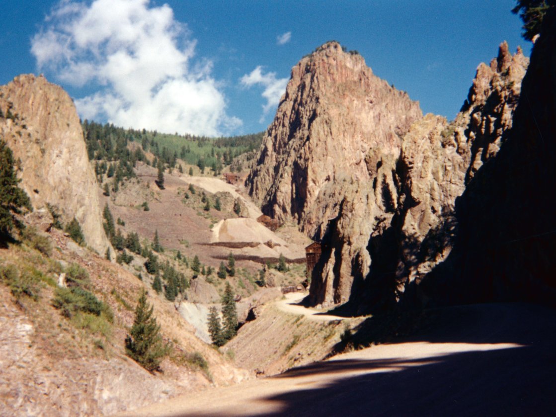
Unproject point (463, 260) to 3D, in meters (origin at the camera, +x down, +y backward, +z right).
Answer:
(2.73, -22.35, 9.70)

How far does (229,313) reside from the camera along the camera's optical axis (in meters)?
46.5

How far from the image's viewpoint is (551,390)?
5894 mm

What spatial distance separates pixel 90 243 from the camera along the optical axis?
49.2 metres

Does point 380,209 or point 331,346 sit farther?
point 380,209

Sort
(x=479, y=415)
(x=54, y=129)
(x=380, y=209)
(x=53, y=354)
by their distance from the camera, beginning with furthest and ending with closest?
1. (x=54, y=129)
2. (x=380, y=209)
3. (x=53, y=354)
4. (x=479, y=415)

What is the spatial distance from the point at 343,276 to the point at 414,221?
14782 millimetres

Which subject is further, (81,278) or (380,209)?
(380,209)

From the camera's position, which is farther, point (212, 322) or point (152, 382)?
point (212, 322)

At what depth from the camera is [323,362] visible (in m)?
13.0

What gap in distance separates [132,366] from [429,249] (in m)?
17.9

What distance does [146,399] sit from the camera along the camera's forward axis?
12.6m

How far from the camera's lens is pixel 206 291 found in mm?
60249

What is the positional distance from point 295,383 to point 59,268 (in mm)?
12615

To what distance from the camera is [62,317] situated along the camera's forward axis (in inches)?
529

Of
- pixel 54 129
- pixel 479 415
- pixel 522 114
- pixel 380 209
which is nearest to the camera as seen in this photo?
pixel 479 415

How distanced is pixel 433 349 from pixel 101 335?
10.7 metres

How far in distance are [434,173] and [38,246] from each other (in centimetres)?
2407

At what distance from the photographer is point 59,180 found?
167ft

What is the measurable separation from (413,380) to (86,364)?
909 cm

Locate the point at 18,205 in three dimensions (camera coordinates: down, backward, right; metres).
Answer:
(-0.11, -15.67, -9.89)

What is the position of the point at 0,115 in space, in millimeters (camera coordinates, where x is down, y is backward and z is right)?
(-10910, -47945, -32405)

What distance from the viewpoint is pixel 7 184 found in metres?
15.4
